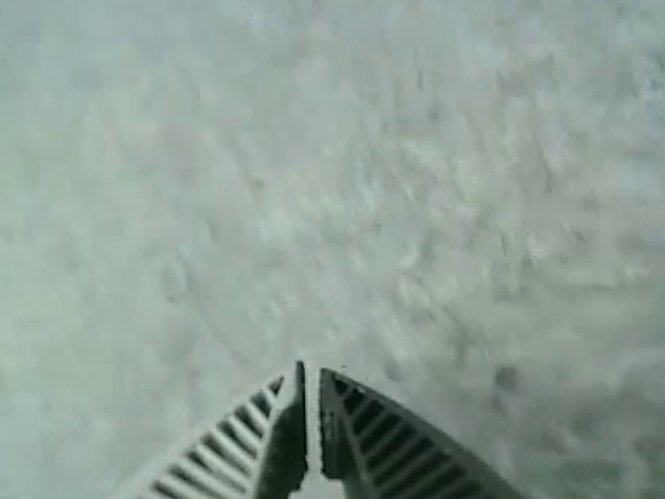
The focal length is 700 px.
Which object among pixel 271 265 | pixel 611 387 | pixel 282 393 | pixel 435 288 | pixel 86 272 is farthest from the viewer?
pixel 86 272

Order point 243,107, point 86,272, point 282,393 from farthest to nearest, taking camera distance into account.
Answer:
point 243,107 → point 86,272 → point 282,393

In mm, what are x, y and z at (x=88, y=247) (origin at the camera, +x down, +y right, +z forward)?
(0, -92, 271)

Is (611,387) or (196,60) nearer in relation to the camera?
(611,387)

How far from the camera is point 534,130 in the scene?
24.2cm

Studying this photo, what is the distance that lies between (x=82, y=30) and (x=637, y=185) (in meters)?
0.265

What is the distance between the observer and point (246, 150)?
0.904 ft

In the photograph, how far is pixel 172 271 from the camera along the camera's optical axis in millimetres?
254

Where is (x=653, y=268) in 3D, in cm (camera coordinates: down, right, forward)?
(0.5, 9.4, 20.3)

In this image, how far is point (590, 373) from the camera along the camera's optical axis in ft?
0.629

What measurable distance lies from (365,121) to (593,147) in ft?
0.273

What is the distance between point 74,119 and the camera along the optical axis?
315 mm

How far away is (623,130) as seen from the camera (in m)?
0.232

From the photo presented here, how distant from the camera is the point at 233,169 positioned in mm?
272

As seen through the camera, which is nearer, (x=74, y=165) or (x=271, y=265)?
(x=271, y=265)

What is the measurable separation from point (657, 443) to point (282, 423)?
11.4cm

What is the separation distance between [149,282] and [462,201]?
0.372 feet

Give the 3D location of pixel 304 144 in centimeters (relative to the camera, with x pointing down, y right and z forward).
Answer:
(-4.0, -1.1, 26.9)

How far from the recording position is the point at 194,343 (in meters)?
0.234

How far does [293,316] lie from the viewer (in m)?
0.229

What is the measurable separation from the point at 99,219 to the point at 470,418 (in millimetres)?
164

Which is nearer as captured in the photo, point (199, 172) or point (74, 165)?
point (199, 172)

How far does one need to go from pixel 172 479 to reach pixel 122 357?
151 millimetres
